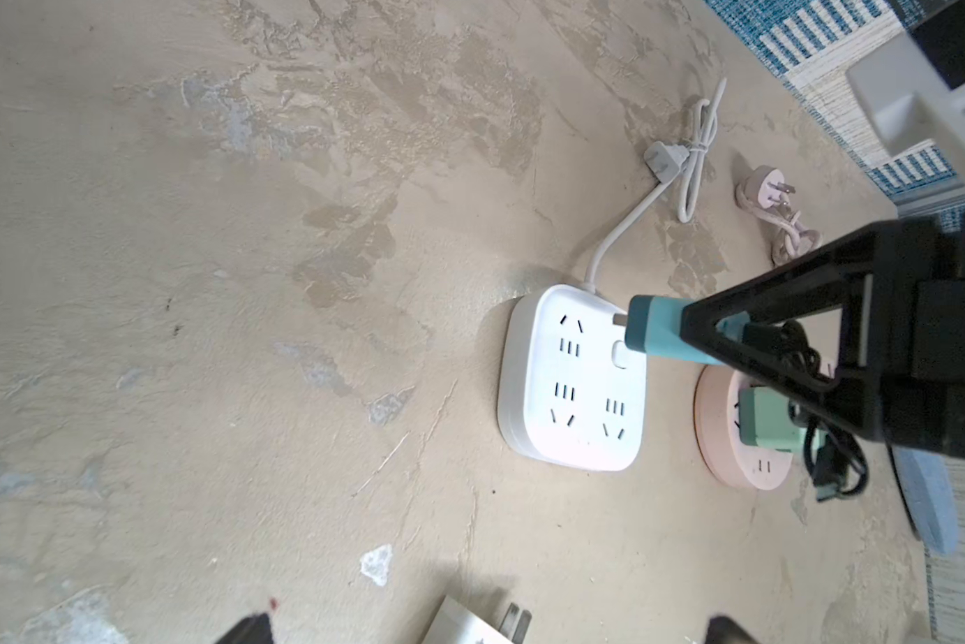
### If the frame were rotated by one half-turn, where would the white square power strip at column 573, row 378 sit relative to the round pink power strip at column 746, row 465, left or right?
right

### Starting a slow downward pan at the top of the picture, which would a viewer see before the other: the white square power strip at column 573, row 378 or the plug at column 666, row 156?
the plug

### From the camera's view, which way would the plug at column 666, row 156 have to be slid to move it toward the gripper, left or right?
left

### If you walked around to the far side and faced the camera, would the round pink power strip at column 746, row 465 be on your right or left relative to the white square power strip at column 573, row 378?
left

### If you stood where the camera is, facing the same way, which way, left or right, would you turn your head to look straight at the plug at column 666, row 156?
right

